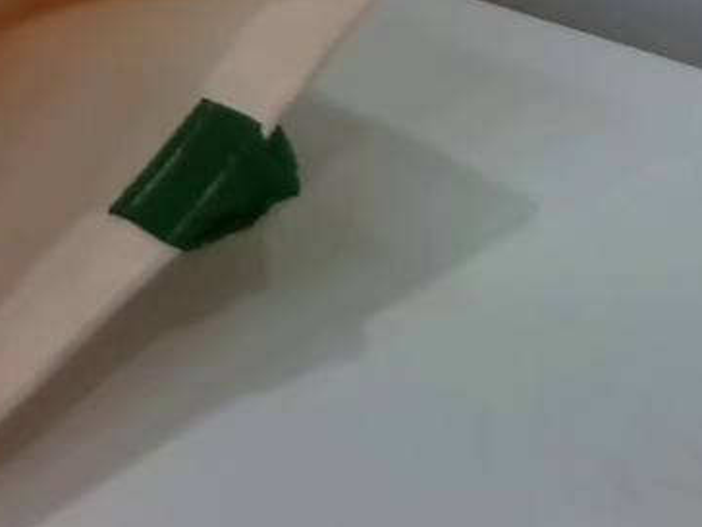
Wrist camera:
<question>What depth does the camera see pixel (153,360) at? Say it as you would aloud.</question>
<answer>Thirty-four centimetres.</answer>
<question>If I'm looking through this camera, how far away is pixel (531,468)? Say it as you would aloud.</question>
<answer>Thirty centimetres.</answer>
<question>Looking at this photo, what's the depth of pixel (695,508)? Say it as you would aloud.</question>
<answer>Twenty-nine centimetres.</answer>
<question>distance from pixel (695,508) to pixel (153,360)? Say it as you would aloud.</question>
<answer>Sixteen centimetres.</answer>
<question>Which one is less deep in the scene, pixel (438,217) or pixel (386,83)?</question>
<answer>Pixel (438,217).</answer>
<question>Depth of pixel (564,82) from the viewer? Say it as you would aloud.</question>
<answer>Forty-three centimetres.</answer>
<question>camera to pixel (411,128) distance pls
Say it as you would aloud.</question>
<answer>Forty-two centimetres.</answer>
